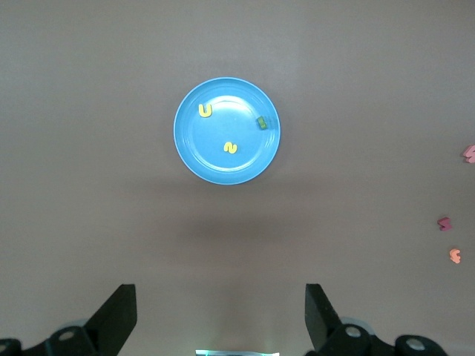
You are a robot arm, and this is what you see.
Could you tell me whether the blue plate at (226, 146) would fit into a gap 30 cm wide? yes
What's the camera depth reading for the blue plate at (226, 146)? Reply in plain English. Seen from the camera, the blue plate at (226, 146) lies at a depth of 55.6 cm.
